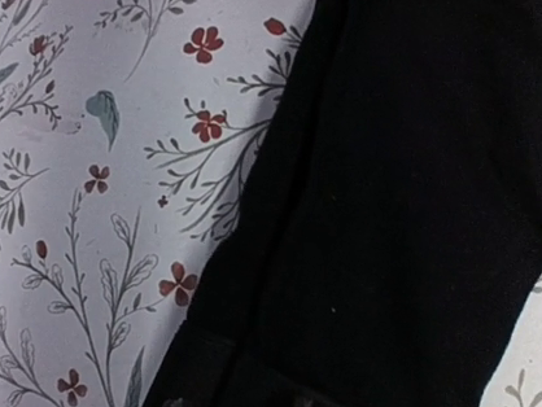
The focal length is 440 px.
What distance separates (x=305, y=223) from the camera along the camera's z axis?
13.3 centimetres

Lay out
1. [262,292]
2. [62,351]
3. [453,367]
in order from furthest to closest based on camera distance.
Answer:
[62,351] > [262,292] > [453,367]

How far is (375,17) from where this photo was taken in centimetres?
13.6

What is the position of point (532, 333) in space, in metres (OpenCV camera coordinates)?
(0.083, 0.041, 0.120)

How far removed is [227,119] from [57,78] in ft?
0.29

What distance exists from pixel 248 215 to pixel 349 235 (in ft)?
0.11

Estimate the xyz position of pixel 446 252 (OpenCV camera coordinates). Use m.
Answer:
(0.049, 0.014, 0.117)

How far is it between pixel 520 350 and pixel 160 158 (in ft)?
0.46

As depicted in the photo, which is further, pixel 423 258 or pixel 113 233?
pixel 113 233

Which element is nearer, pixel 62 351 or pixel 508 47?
pixel 508 47

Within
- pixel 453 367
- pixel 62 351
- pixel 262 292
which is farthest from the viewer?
pixel 62 351

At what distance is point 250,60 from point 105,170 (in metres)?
0.07

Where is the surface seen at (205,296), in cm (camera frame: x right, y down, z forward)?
(-2.0, 2.9, 13.6)

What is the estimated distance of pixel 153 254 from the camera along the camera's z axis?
153 millimetres

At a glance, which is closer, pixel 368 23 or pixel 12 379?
pixel 368 23

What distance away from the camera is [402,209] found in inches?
4.86

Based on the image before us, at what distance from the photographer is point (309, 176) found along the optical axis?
13.7 centimetres

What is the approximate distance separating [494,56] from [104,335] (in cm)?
16.5

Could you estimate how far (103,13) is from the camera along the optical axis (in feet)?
0.60

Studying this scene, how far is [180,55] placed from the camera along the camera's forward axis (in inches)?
6.61

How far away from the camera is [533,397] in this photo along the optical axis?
115mm

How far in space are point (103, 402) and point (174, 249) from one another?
65 millimetres

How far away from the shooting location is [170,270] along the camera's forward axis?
150 millimetres
